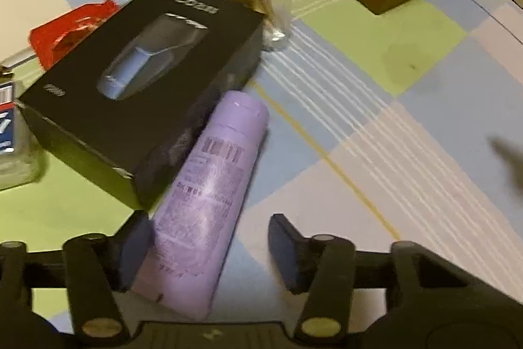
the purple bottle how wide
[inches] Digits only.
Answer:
1.3
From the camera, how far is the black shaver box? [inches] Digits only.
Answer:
6.6
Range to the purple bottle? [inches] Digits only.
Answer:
6.3
